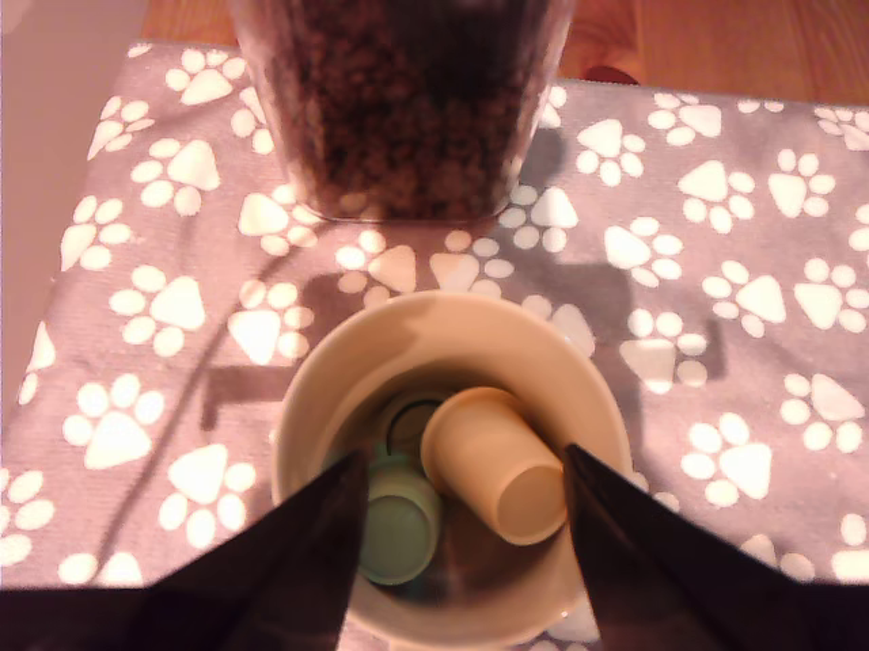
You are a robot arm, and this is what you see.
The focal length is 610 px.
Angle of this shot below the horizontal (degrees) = 69
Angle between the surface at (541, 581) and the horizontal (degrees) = 80
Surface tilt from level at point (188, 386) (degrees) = 2
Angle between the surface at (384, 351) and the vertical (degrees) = 6
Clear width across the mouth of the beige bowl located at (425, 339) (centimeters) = 7.5
